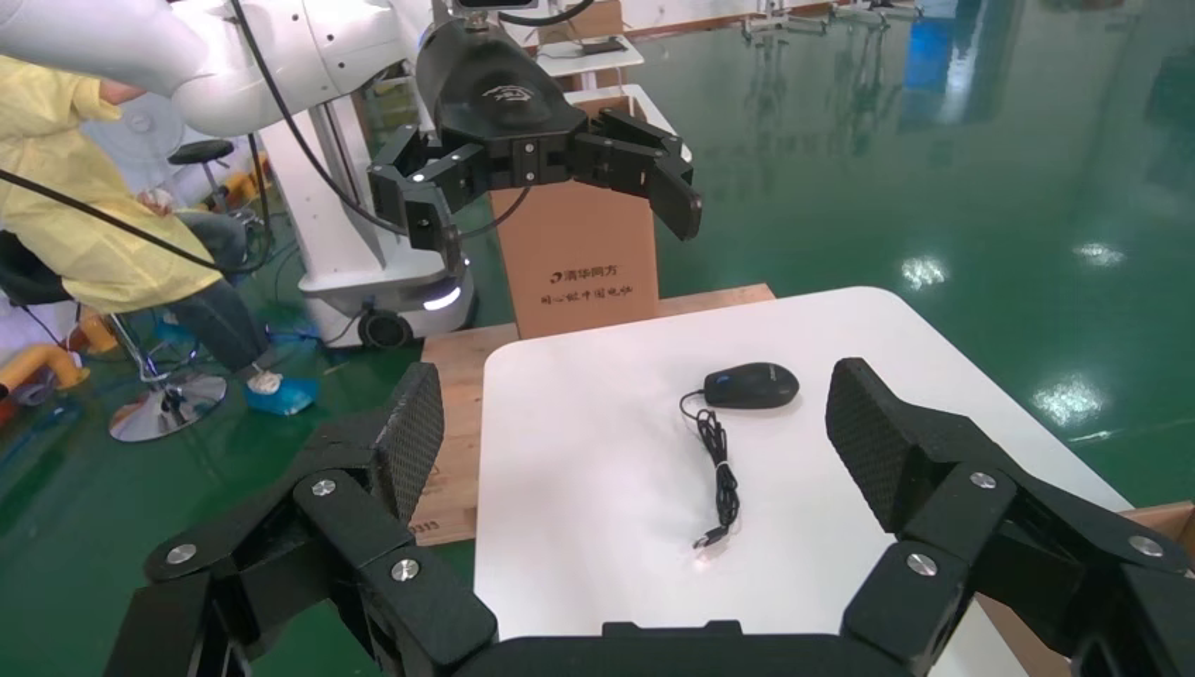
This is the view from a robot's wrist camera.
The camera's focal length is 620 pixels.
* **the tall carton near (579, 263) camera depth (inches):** 61.1
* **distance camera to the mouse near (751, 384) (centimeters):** 68.4
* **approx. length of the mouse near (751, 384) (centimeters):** 10.4
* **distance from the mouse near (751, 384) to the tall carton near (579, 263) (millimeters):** 930
